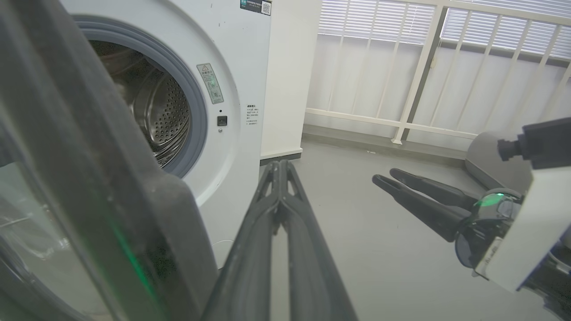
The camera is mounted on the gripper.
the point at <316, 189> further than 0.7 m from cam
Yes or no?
Yes

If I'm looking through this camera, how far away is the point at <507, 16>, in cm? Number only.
118.9

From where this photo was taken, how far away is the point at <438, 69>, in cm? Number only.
144.4

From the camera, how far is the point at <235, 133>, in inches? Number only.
20.3

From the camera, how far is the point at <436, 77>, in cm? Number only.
147.3

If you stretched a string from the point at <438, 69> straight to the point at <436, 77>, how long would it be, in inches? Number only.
2.1

